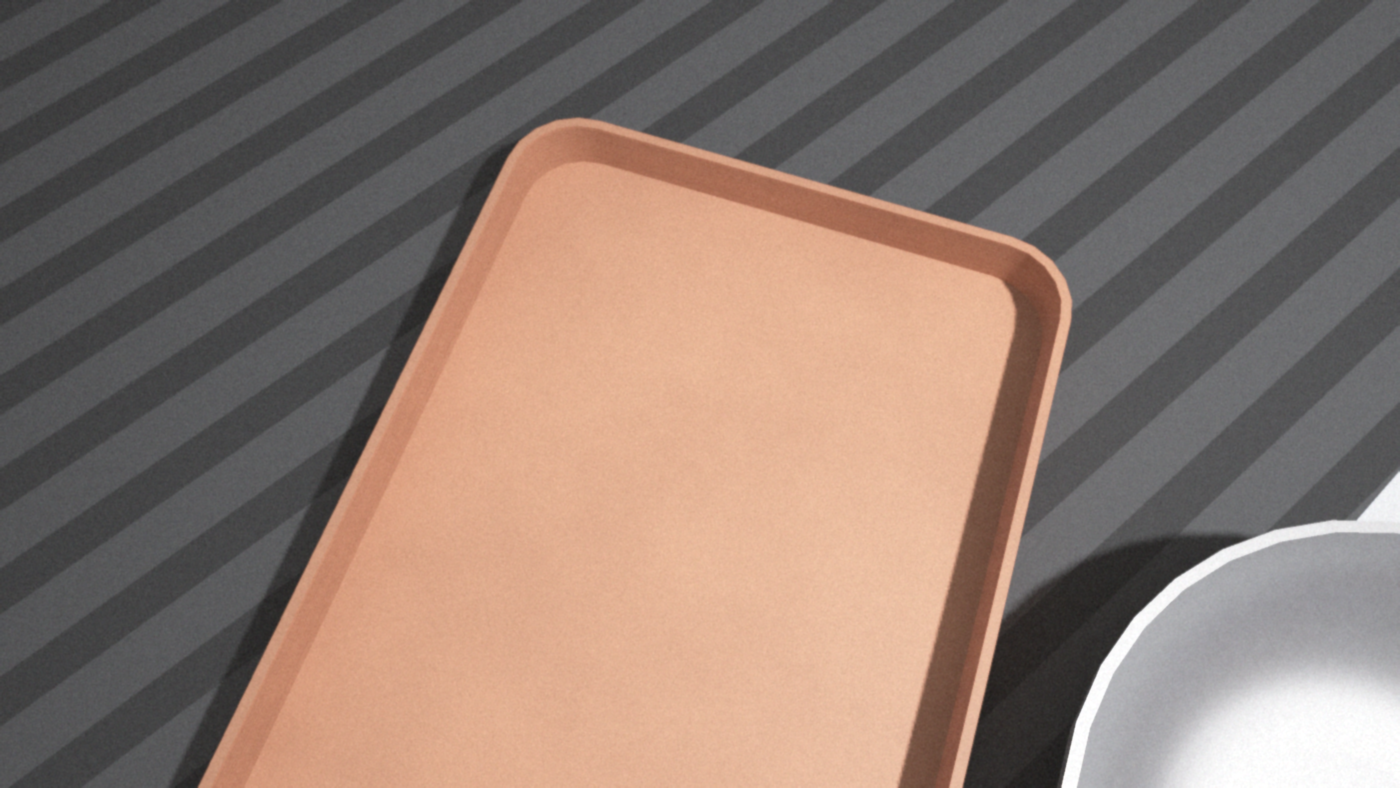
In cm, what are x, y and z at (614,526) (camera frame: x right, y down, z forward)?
(-2.6, 4.0, 32.0)

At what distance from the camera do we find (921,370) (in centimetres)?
33.9

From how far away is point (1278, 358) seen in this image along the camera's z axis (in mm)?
343

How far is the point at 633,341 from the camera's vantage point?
343 millimetres

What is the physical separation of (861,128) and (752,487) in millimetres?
141

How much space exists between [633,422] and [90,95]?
239mm

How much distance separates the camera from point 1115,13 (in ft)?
1.306

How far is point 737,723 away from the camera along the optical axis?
29.8cm

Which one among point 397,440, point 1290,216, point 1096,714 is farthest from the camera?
point 1290,216

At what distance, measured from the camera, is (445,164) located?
1.227 feet

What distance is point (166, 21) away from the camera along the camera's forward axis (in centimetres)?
40.0

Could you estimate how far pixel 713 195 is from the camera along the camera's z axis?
364 mm

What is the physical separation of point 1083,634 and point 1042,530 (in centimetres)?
3.2

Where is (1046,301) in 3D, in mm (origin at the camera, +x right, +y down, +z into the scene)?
(110, -29, 338)

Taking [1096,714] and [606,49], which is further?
[606,49]

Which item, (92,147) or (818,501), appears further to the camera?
(92,147)

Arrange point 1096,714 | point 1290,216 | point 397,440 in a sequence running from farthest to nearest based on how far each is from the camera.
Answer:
point 1290,216 → point 397,440 → point 1096,714

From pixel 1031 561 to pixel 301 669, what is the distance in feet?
0.709

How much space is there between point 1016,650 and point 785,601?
2.69 inches

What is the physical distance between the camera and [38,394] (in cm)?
34.1

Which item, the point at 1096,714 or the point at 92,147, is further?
the point at 92,147

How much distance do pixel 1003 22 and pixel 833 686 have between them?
25.3 centimetres

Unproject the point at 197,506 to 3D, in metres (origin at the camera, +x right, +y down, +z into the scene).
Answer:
(-0.155, 0.035, 0.326)
